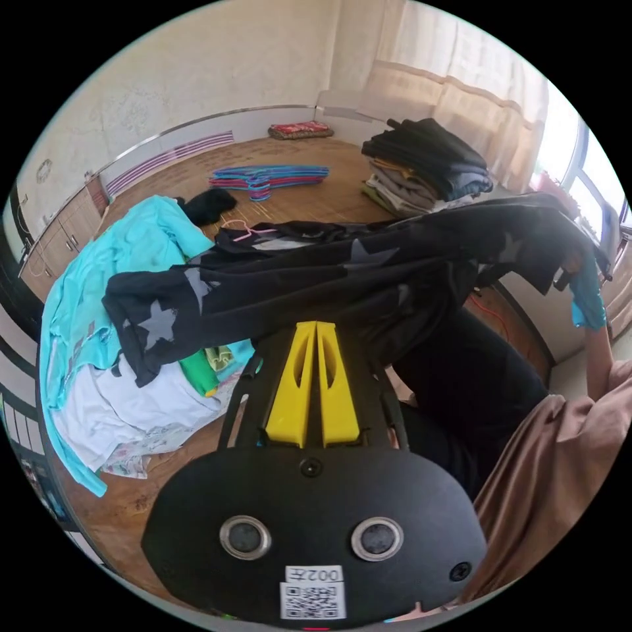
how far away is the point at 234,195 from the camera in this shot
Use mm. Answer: ~582 mm
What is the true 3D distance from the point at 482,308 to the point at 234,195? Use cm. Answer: ~179.7 cm
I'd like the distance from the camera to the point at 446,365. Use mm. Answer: ~244 mm
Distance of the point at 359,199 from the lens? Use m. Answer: ~0.608 m
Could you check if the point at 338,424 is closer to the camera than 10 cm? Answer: yes
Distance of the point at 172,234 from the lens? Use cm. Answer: ~34.0 cm
